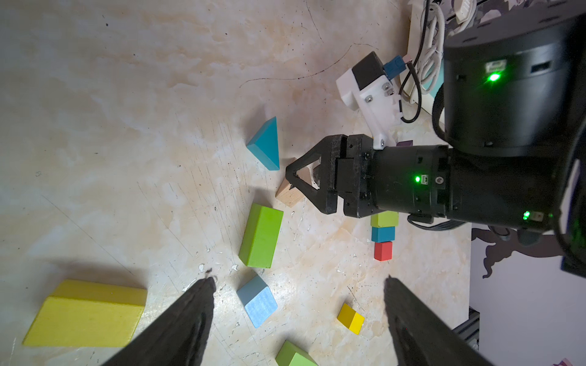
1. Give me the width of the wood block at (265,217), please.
3.8 cm
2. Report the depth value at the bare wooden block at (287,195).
26.8 cm
